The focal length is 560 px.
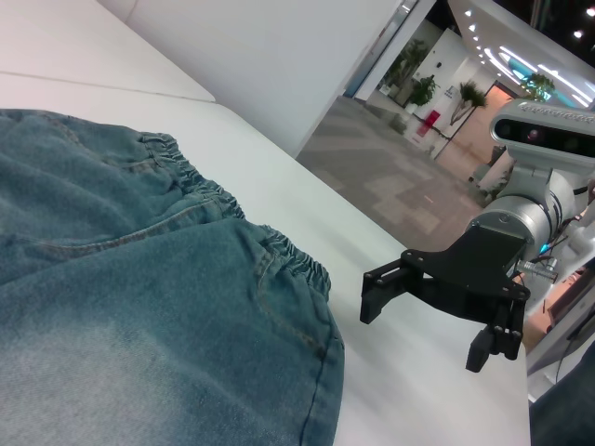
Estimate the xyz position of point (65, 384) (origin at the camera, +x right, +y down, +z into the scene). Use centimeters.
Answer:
(-10.2, 7.2, 25.9)

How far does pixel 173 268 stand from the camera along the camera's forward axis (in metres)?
0.371

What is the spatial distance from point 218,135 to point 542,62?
494.8 cm

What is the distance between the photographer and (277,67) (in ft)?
2.964

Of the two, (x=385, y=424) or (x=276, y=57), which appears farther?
(x=276, y=57)

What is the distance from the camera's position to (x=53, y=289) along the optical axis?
280 mm

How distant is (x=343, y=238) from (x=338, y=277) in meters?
0.123

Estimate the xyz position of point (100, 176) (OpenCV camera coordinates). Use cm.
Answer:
(-14.3, -3.8, 42.8)

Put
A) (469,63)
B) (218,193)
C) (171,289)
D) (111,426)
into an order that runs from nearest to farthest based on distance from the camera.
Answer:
1. (111,426)
2. (171,289)
3. (218,193)
4. (469,63)

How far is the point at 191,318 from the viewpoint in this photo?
361mm

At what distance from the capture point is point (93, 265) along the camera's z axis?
308 mm

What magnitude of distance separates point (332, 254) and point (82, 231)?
0.315 metres

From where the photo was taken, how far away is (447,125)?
5279mm

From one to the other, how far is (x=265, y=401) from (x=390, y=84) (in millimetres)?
5336

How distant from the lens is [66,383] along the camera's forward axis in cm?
26.0

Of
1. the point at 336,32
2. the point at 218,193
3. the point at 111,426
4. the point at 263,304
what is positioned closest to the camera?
the point at 111,426

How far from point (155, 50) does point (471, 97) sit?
473.0cm

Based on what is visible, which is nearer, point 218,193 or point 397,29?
point 218,193

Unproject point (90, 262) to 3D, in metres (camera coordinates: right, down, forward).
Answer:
(-0.108, 0.020, 0.308)

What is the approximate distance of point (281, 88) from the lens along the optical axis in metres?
0.907

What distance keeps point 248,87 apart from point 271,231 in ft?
1.552

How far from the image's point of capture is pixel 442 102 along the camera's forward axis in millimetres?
5271
